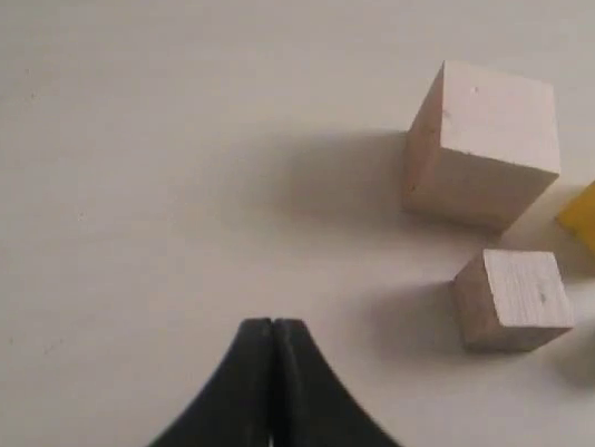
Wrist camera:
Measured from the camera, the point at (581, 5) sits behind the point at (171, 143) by 15.5 centimetres.
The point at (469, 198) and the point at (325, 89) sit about 16.1 centimetres from each other.
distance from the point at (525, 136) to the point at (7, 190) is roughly 36.7 centimetres
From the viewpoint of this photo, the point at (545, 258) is 37.1 centimetres away.
